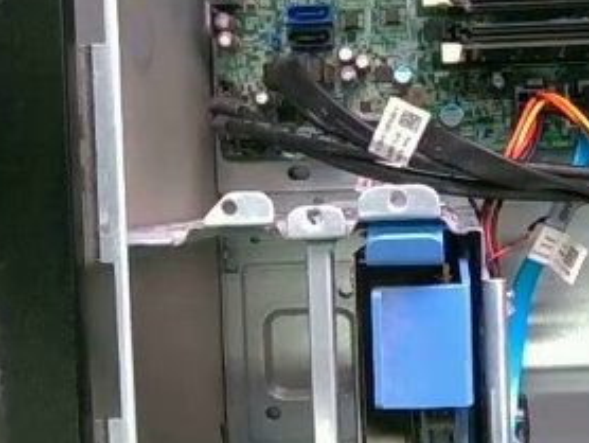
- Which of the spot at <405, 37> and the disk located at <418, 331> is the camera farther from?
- The spot at <405, 37>
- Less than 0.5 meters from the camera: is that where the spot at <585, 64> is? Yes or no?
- Yes
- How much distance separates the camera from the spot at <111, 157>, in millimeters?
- 176 millimeters
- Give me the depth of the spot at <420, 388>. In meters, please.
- 0.176 meters
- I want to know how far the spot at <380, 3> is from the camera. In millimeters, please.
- 312 millimeters
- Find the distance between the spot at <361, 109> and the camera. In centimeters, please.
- 31.3 centimeters
